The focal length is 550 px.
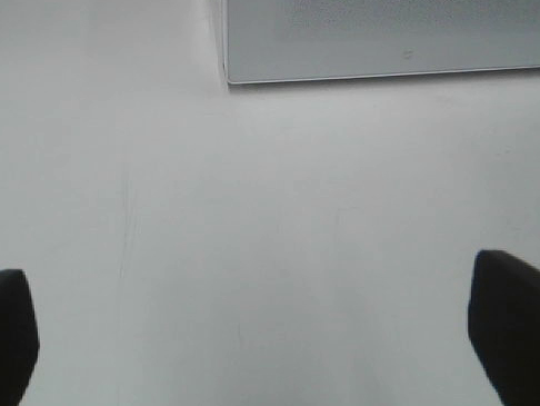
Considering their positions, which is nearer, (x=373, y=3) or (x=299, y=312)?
(x=299, y=312)

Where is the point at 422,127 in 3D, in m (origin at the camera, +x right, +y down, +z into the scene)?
(0.145, -0.072, 0.523)

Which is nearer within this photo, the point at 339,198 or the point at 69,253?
the point at 69,253

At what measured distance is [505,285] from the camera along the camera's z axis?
0.109 meters

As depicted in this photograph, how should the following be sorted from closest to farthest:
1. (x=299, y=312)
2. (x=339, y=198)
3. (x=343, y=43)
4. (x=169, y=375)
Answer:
1. (x=169, y=375)
2. (x=299, y=312)
3. (x=339, y=198)
4. (x=343, y=43)

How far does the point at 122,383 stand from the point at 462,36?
421 millimetres

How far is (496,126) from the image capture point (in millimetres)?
528

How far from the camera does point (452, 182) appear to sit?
48.3cm

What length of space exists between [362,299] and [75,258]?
0.720ft

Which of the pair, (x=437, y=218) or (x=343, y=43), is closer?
(x=437, y=218)

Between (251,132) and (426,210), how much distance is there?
0.170m

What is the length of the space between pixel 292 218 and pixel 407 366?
0.459 feet

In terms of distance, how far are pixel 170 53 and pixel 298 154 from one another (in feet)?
0.630

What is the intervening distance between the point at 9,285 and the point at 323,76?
46.1cm

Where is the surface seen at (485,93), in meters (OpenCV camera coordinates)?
(0.216, -0.110, 0.554)

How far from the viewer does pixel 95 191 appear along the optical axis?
46.1 centimetres

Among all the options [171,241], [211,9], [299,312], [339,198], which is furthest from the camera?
[211,9]

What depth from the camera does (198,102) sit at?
53.2cm

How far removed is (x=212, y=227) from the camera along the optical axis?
445 millimetres

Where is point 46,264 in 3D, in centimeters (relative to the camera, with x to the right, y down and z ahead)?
(-17.0, 4.6, 41.8)

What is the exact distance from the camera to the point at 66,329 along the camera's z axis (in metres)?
0.388

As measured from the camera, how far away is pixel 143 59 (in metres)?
0.569

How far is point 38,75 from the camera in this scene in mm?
547
